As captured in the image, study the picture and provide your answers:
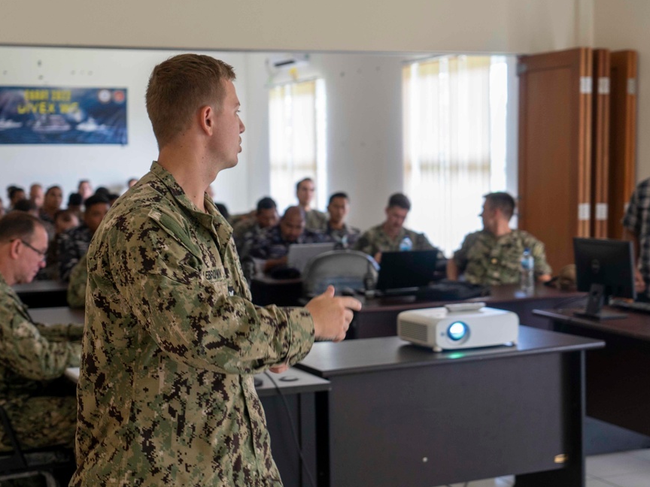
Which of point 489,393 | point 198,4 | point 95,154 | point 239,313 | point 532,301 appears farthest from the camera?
point 95,154

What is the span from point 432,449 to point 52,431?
1334 millimetres

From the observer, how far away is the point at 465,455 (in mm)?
3194

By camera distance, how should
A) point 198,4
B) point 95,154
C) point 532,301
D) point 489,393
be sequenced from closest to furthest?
point 489,393 < point 532,301 < point 198,4 < point 95,154

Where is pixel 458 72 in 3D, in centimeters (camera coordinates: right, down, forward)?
(130, -167, 866)

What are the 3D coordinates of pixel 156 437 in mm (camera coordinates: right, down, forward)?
(-289, 331, 1514)

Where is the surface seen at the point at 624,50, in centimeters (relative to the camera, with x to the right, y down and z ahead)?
(217, -140, 646)

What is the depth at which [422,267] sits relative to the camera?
5.02 metres

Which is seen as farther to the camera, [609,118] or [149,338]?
[609,118]

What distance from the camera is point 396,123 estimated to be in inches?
381

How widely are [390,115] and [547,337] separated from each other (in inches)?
258

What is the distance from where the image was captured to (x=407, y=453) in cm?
311

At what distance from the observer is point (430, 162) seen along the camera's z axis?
927 cm

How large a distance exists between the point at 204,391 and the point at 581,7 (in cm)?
609

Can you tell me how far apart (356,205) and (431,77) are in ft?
6.35

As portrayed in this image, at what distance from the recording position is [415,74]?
938 cm

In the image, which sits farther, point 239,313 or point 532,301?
point 532,301

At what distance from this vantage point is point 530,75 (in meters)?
6.77

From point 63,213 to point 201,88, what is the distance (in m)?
6.09

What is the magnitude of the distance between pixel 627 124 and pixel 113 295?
5614 millimetres

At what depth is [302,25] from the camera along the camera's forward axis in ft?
19.9

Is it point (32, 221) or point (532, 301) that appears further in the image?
point (532, 301)

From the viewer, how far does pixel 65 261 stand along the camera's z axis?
5796 millimetres
